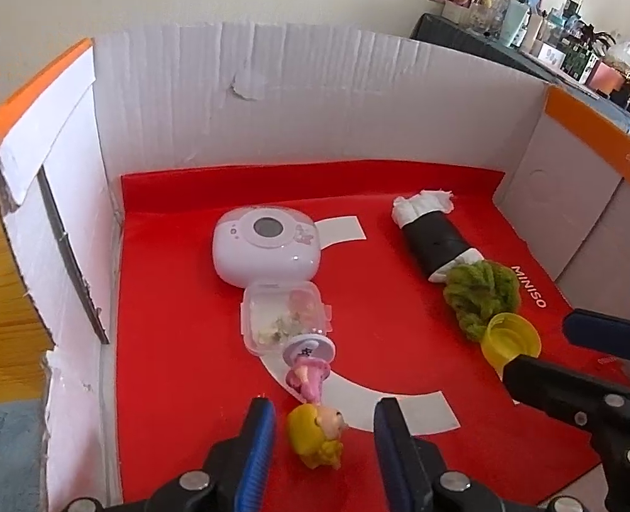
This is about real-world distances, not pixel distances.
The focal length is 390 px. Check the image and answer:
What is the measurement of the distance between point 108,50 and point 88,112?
1.23 inches

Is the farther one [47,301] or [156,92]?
[156,92]

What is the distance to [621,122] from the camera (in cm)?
71.4

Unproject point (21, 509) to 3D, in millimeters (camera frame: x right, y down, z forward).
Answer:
(-115, 90, 90)

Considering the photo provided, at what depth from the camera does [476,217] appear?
255mm

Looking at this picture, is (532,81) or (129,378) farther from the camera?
(532,81)

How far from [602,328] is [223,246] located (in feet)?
0.589

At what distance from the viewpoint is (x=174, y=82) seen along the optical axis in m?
0.168

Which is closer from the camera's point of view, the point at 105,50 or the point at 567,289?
the point at 105,50

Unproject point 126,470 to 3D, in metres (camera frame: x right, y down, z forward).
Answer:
(-0.069, 0.074, 0.110)

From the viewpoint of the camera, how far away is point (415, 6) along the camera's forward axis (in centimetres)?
106.6

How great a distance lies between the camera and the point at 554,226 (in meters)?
0.227

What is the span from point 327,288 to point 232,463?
0.387ft

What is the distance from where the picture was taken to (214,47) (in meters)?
0.164

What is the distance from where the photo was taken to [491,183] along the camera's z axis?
0.264m

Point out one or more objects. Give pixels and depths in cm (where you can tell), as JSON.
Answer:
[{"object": "yellow-haired doll", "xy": [317, 433], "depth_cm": 11.5}, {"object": "clear small box", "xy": [284, 315]}, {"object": "red mat", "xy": [192, 315], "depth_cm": 16.6}]

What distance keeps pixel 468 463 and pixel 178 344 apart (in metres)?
0.131

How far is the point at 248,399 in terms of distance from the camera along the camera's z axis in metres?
0.140
